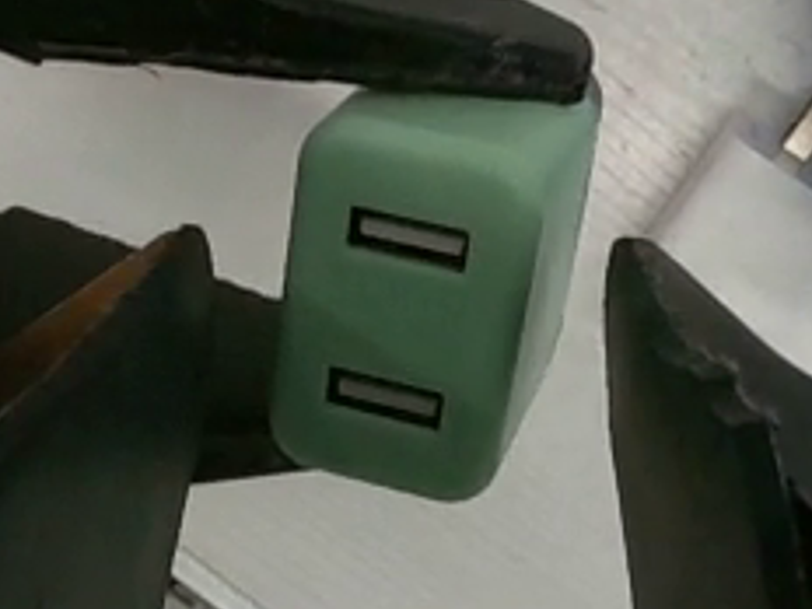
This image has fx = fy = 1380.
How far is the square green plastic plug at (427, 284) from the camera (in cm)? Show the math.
Real size ≈ 4.3 cm
Endpoints: (398, 492), (455, 97)
Size in pixels = √((455 − 398)² + (492 − 97)²) = 399 px
Distance from the camera = focal length × real size ÷ size in pixels = 1380 × 4.3 ÷ 399 = 14.9 cm
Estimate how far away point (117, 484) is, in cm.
11.1
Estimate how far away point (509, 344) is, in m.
0.141
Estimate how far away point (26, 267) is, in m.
0.176
